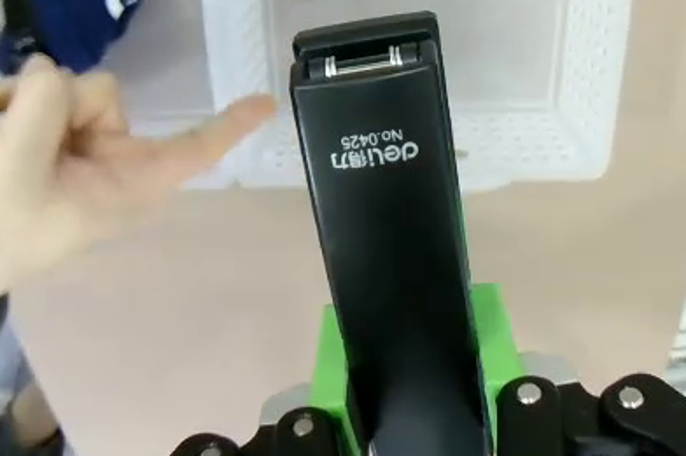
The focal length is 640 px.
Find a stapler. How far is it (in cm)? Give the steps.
Pixel: (385, 250)
Edges: (328, 274), (465, 256)
Apparent size = sqrt((465 - 328)**2 + (274 - 256)**2) = 138 px
Physical size ~ 2.6 cm
Depth = focal length * physical size / apparent size = 640 * 2.6 / 138 = 12.1 cm
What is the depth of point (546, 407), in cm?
10.0
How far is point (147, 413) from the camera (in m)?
0.530
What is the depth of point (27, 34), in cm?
28.0
